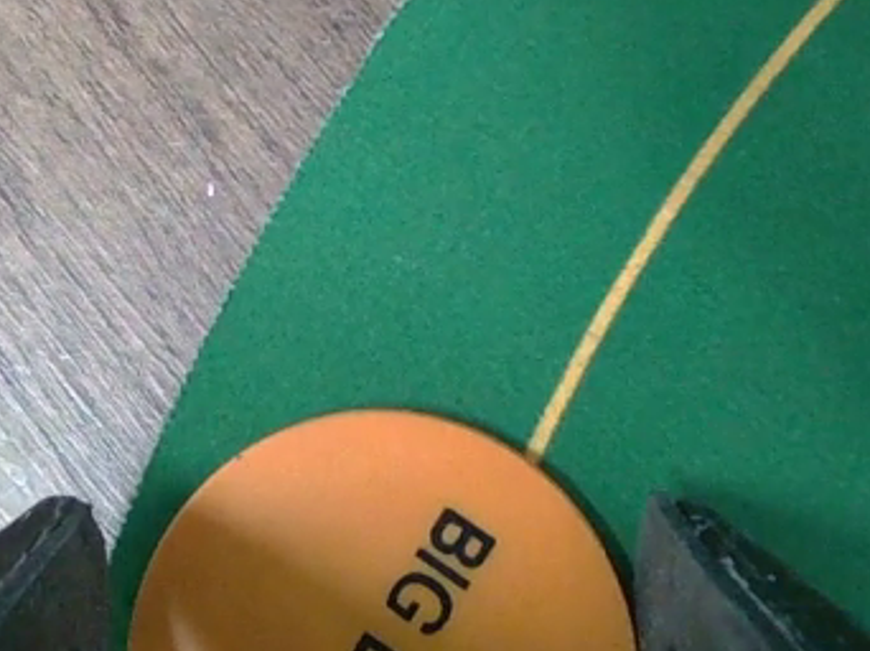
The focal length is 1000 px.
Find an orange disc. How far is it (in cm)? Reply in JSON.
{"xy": [387, 616], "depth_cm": 9.5}
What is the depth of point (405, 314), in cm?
10.4
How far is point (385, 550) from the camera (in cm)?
9.6
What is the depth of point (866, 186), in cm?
10.3
